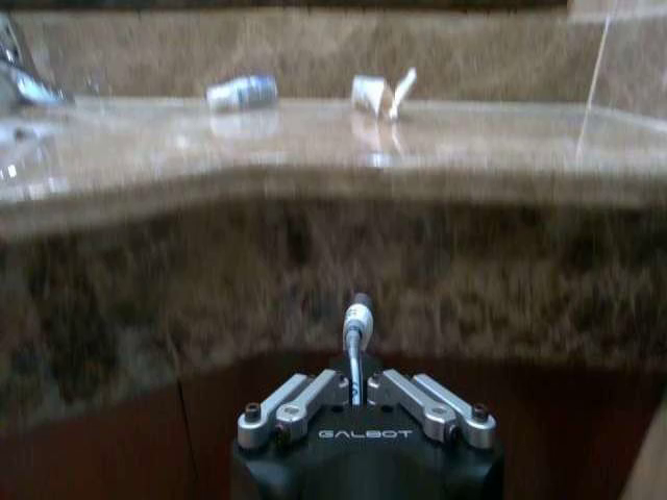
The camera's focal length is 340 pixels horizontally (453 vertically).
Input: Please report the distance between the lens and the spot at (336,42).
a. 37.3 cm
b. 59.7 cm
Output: b
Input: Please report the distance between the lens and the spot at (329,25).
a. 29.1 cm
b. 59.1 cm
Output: b
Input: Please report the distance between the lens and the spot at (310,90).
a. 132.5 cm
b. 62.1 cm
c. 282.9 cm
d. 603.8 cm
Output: b
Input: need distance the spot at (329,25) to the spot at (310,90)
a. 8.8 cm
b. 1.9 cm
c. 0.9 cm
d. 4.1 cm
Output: a
